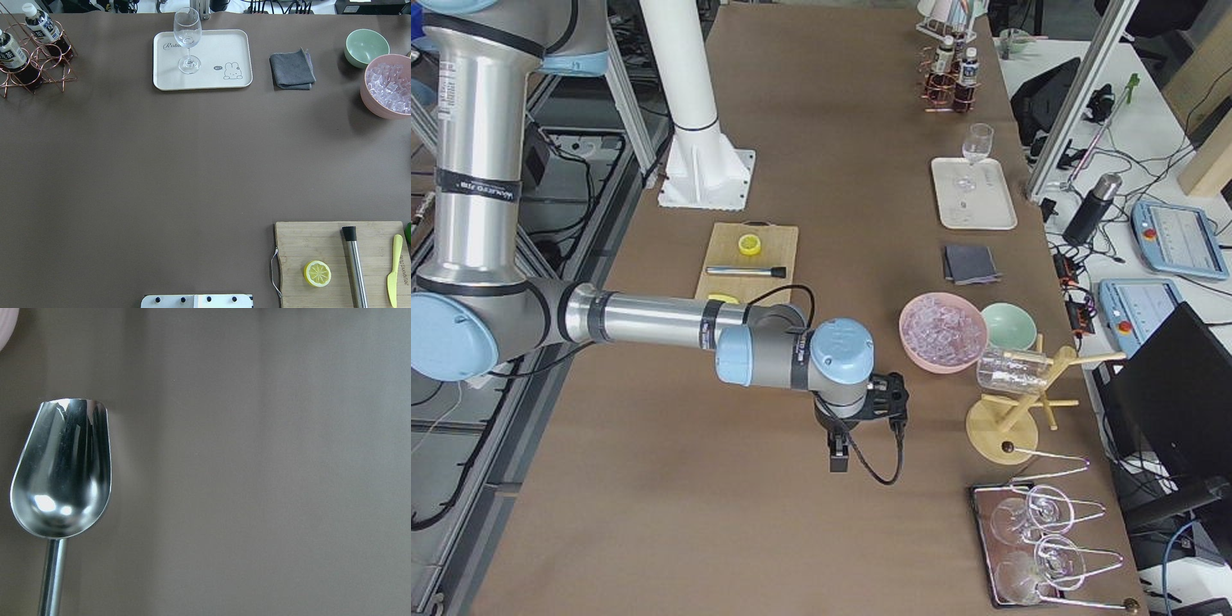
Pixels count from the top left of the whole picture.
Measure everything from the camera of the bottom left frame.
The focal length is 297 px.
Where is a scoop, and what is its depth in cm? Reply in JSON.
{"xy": [61, 474], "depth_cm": 30.4}
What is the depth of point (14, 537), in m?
0.331
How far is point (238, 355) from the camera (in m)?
0.333
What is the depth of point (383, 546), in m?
0.335
